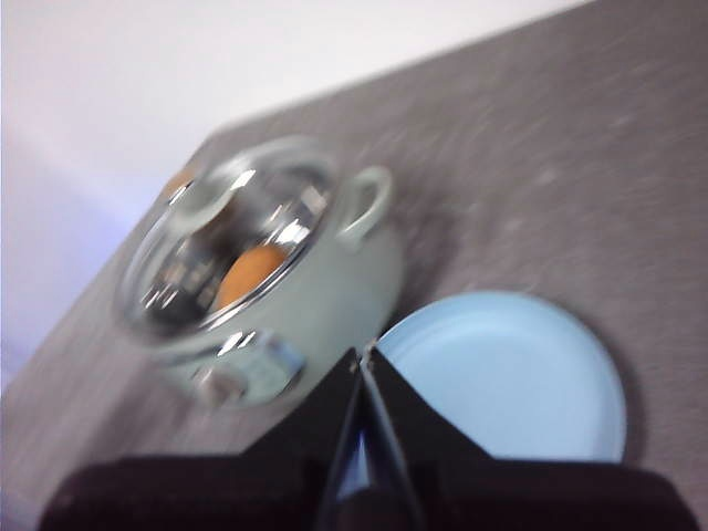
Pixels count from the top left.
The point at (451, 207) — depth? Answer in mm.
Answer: 520 millimetres
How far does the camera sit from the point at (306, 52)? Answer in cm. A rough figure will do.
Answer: 87 centimetres
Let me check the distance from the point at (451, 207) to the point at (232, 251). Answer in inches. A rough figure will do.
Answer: 9 inches
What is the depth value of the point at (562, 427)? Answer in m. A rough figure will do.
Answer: 0.32 metres
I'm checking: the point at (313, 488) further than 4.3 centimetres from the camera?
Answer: yes
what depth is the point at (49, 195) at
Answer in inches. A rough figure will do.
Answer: 57 inches
